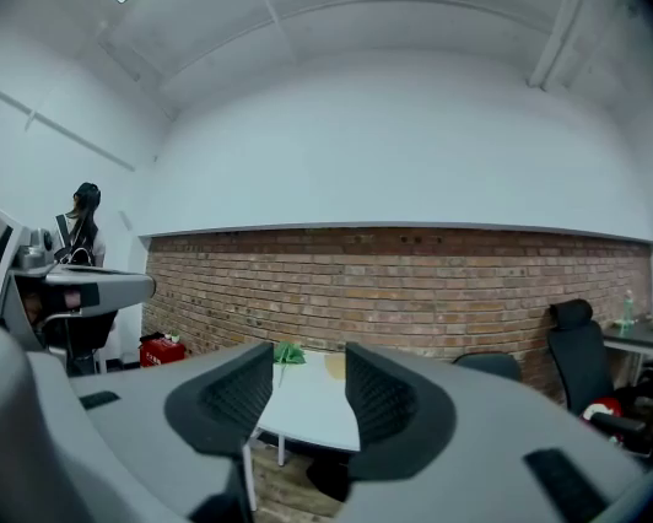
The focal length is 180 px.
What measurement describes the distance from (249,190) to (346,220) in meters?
0.629

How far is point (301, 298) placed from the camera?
3.322 feet

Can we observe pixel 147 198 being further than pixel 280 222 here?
Yes

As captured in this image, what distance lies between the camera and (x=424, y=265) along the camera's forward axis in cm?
90.5

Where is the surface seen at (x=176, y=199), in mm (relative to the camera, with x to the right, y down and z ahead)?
(-1234, -509, 1196)

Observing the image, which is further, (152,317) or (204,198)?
(152,317)

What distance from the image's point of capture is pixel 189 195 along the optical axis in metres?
1.157

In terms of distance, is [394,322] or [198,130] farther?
[198,130]

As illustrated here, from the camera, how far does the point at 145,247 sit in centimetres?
139.3

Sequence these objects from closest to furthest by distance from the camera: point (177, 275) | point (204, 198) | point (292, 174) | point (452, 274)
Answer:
1. point (452, 274)
2. point (292, 174)
3. point (204, 198)
4. point (177, 275)

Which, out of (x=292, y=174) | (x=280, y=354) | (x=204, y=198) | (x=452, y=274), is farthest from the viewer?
(x=204, y=198)

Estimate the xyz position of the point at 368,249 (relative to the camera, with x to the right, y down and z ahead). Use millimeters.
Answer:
(226, -61, 976)

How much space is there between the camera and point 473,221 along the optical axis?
75.6 cm

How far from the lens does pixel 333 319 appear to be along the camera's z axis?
0.960 metres

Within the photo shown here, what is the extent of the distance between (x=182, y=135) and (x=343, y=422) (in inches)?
99.15

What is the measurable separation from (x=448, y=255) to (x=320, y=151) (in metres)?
0.898

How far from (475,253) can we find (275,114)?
1.560 m

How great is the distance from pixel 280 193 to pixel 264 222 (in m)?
0.190

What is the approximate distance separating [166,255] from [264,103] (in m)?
1.573

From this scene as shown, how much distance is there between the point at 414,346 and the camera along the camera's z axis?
0.856 metres

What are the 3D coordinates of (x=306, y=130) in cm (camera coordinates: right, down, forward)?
(-11.4, -82.5, 100.9)

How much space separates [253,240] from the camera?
1135 mm

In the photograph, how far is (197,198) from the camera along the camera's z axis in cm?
113.1
